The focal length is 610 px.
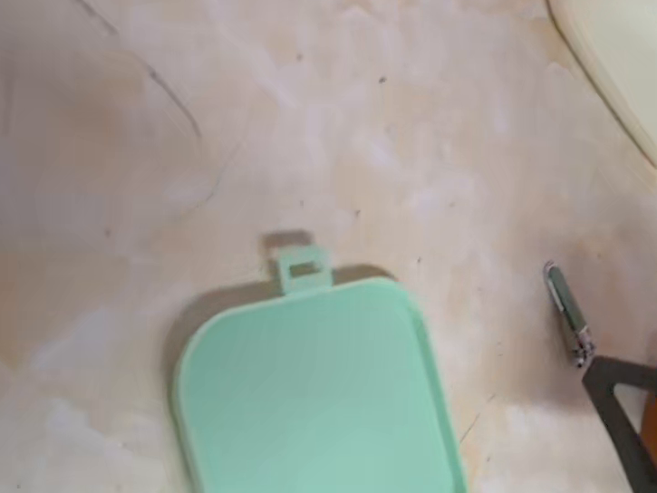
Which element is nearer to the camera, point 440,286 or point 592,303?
point 440,286

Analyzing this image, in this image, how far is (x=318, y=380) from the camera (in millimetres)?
210

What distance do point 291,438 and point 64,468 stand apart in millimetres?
68

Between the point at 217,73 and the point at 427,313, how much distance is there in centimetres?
11.7

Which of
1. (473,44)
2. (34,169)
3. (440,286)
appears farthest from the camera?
(473,44)

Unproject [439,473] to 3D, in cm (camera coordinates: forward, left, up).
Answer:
(23.8, -4.6, -8.8)

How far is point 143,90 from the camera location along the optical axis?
7.51 inches

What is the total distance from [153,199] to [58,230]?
2.8 centimetres

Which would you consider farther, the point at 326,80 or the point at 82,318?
the point at 326,80

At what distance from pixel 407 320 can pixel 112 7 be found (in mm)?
138

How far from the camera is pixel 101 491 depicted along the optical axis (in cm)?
16.4

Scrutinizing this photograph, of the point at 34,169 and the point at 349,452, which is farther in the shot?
the point at 349,452

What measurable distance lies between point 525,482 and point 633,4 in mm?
232

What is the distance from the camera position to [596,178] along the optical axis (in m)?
0.360

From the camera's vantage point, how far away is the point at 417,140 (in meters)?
0.263

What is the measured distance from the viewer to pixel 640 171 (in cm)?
40.1

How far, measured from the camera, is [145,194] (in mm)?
186

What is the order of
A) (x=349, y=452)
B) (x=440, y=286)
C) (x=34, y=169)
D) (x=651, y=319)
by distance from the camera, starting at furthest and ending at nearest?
(x=651, y=319)
(x=440, y=286)
(x=349, y=452)
(x=34, y=169)

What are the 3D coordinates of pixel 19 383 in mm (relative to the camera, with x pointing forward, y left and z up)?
(158, 75, -33)

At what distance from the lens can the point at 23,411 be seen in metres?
0.157

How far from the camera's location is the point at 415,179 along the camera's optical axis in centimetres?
25.8

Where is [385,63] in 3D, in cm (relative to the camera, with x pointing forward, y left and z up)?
(25.7, -2.5, 6.8)
